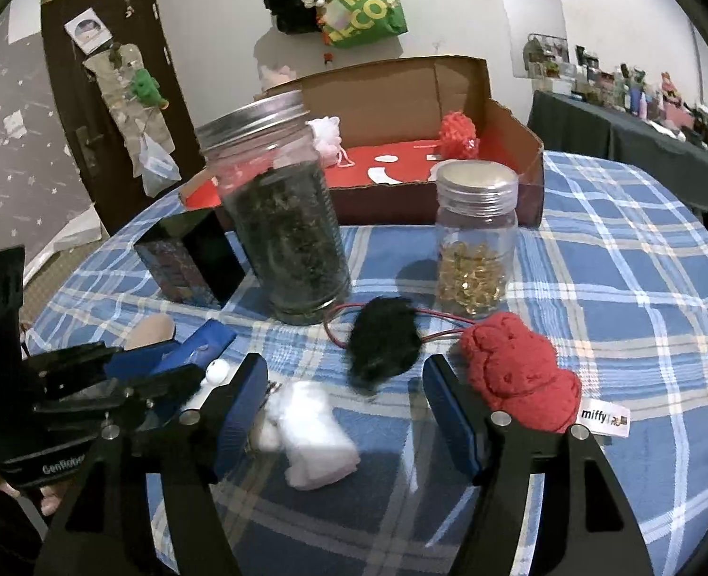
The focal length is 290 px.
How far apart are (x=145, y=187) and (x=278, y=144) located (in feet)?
4.887

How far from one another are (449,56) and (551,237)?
1.018ft

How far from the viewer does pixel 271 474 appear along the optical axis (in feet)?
0.358

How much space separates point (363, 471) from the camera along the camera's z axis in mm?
106

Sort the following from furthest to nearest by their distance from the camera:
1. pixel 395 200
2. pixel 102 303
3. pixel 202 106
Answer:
1. pixel 202 106
2. pixel 102 303
3. pixel 395 200

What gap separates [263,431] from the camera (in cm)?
11.6

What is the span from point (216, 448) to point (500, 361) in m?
0.105

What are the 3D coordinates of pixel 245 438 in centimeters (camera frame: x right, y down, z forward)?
(-3.6, 5.1, 8.4)

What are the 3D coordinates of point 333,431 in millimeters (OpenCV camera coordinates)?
(-8, 59, 109)

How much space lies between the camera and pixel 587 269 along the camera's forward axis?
0.159m

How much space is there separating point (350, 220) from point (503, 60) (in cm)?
126.2

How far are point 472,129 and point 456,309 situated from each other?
0.279 m

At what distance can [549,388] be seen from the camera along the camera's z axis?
88mm

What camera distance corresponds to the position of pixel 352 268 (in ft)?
0.688

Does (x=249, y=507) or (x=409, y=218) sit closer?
(x=249, y=507)

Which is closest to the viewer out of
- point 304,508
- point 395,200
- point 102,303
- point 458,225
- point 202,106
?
point 304,508

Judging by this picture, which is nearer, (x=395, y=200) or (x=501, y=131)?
(x=395, y=200)

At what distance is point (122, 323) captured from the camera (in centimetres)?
21.3

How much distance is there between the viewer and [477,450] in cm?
6.5

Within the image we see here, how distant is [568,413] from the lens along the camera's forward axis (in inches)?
3.22

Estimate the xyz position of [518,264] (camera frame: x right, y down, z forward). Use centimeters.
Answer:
(11.4, -1.6, 17.8)

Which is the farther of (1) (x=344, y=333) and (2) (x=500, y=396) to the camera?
(1) (x=344, y=333)

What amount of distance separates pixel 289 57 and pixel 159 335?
142.7cm
